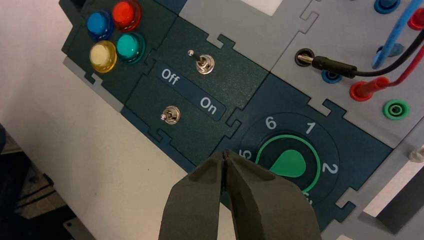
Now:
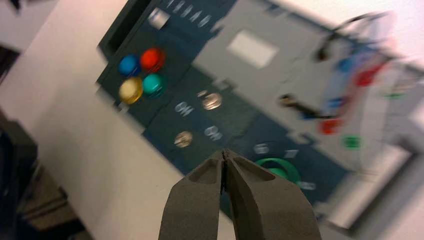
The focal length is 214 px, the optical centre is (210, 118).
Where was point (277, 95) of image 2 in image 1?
[290, 51]
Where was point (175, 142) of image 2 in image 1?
[162, 118]
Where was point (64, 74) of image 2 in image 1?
[35, 46]
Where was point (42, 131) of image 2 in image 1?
[18, 113]
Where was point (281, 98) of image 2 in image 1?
[296, 54]
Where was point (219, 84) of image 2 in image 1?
[212, 42]
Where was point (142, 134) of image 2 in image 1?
[122, 111]
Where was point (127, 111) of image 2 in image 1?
[101, 83]
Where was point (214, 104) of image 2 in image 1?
[206, 68]
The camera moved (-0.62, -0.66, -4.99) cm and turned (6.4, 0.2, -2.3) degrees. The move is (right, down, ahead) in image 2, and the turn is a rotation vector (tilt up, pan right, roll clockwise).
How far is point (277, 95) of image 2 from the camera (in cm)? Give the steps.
Match in image 1: (290, 51)
Lens distortion: small
Without the rotation = (290, 51) rotated by (-6.4, -0.2, 2.3) degrees = (289, 80)
Parallax in y = 80 - 95 = -15 px
Pixels from centre = 80 - 118 = -38 px
Depth = (focal length * move down - pixels from centre * move ahead) / parallax = (214 * (-0.66) - (-38) * (-4.99)) / (-15) = (-141.24 - 189.62) / (-15) = -330.86 / (-15) = 22.1 cm
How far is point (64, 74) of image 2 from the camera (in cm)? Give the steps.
Match in image 1: (35, 46)
Lens distortion: small
Without the rotation = (35, 46) rotated by (-6.4, -0.2, 2.3) degrees = (42, 65)
Parallax in x = 42 - 64 = -22 px
Pixels from centre = 42 - 210 = -168 px
Depth = (focal length * move right - pixels from centre * move ahead) / parallax = (214 * (-0.62) - (-168) * (-4.99)) / (-22) = (-132.68 - 838.32) / (-22) = -971 / (-22) = 44.1 cm
